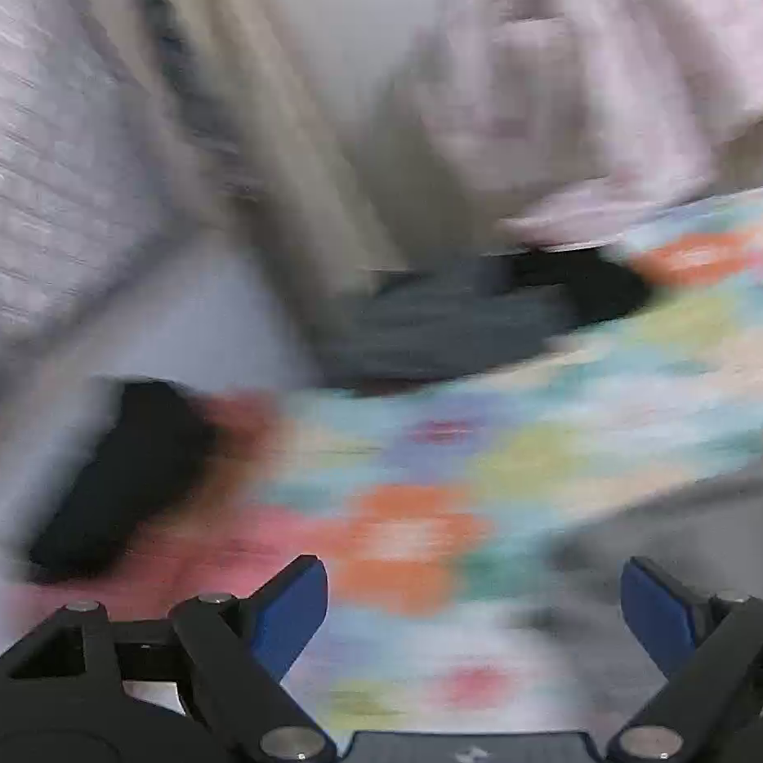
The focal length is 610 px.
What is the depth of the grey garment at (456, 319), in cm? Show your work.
Real span: about 33.3 cm
Endpoints: (332, 348), (561, 295)
Span in the image = sqrt((561 - 332)^2 + (348 - 295)^2) = 235 px
Depth = focal length * real span / span in the image = 610 * 33.3 / 235 = 86.4 cm
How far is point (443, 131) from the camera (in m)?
1.159
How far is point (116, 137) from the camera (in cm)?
95.9
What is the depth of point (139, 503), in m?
0.614
